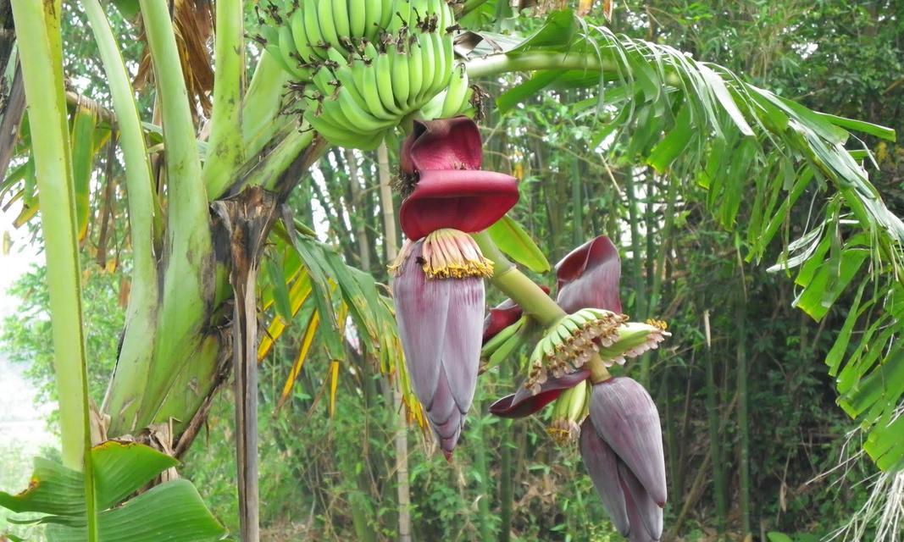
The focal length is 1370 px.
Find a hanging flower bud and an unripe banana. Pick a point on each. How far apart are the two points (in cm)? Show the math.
Hanging flower bud: at (442, 325), depth ≈ 173.6 cm
Unripe banana: at (415, 73), depth ≈ 184.2 cm
Gap across the image ≈ 33.8 cm
Depth gap = 184.2 - 173.6 = 10.6 cm
Straight-line distance = √(gap across the image² + depth gap²) = √(33.8² + 10.6²) = 35.4 cm
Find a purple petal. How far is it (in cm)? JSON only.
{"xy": [421, 323], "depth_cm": 174.4}
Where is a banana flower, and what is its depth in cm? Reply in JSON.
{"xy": [444, 267], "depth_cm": 175.1}
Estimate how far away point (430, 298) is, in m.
1.752
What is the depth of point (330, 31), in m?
1.875
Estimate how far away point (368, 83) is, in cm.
182.5
